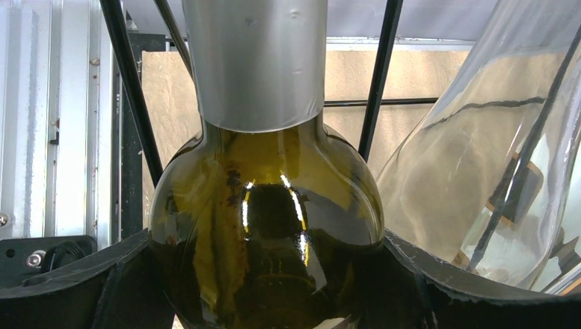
Between point (268,159) and point (72,134), which is further from where the shot was taken?
Point (72,134).
Checking: how far is point (120,90) from my camera right now?
10.6 in.
Tell me the distance from the camera to point (342,280).
3.7 in.
i need the depth for point (146,250)
3.9 in.
